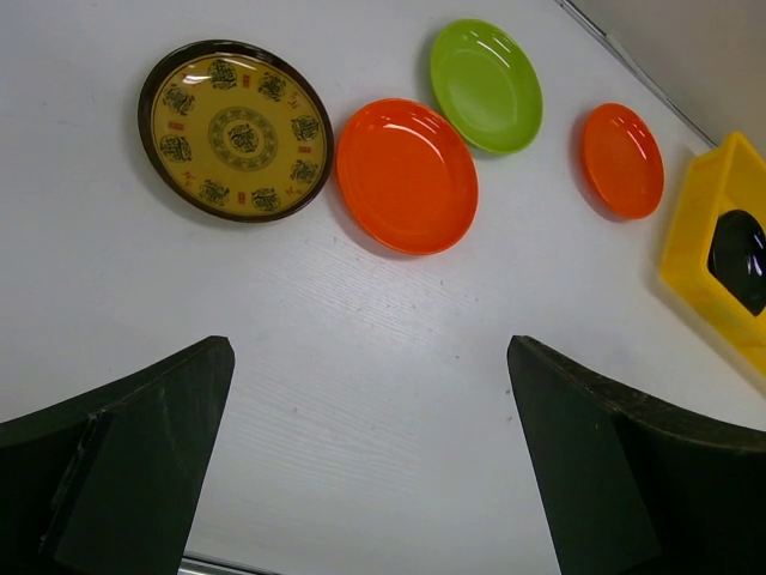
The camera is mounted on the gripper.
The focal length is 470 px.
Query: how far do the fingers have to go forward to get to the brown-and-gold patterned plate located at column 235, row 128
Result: 25.8 cm
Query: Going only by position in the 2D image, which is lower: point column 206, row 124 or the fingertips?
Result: the fingertips
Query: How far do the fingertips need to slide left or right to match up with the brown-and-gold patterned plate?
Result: left by 11.5 cm
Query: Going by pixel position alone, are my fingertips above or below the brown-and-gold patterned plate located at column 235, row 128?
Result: below
